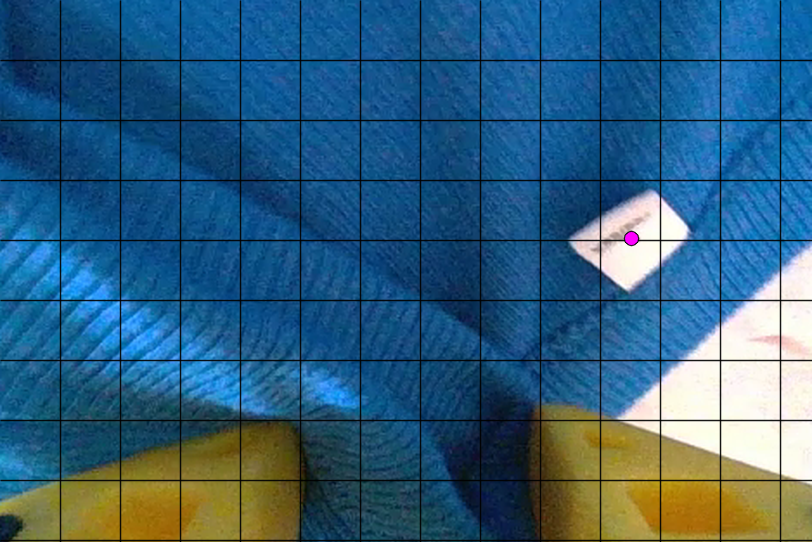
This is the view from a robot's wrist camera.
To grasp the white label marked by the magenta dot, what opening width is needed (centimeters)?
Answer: 1.3
